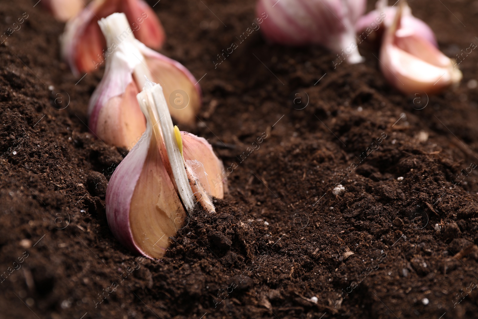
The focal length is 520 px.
Going straight from the sprouted garlic clove at pixel 160,181 to the point at 87,187 covers 0.024 meters.
Looking through the camera, the point at 23,264 is about 0.118 meters away.
The point at 385,200 has a depth from the camera of 0.150 meters.
Checking the point at 101,270 against the point at 87,187, the one with less depth is the point at 101,270.
In camera coordinates, the sprouted garlic clove at pixel 160,181 has a depth of 0.140 meters.
